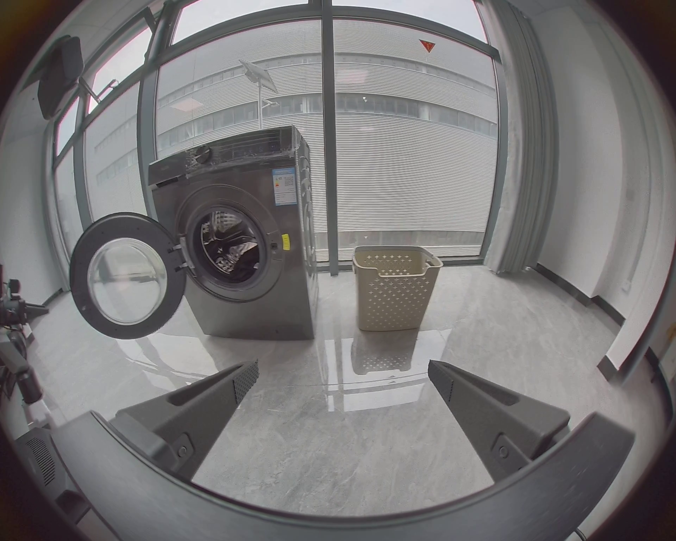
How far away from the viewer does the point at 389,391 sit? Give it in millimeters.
Estimated at 578 millimeters.

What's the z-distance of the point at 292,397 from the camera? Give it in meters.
0.562 meters from the camera.

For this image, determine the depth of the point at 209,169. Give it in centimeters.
The depth is 45.1 centimeters.

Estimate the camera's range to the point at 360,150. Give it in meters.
Roughly 1.059 meters from the viewpoint.

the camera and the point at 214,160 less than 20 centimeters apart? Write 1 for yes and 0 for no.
0

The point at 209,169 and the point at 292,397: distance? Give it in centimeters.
Around 81.1 centimeters.

